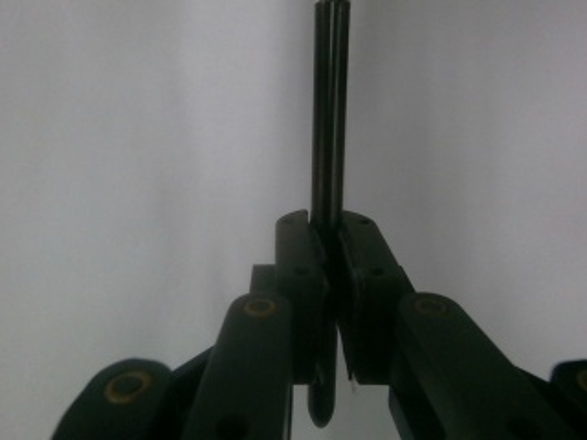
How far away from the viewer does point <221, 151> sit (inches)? About 6 in
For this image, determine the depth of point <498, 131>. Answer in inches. About 7 in
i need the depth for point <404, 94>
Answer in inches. About 7 in
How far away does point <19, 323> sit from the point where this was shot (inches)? About 5 in
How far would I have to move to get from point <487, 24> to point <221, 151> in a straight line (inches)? About 5 in
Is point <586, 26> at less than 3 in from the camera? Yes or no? No
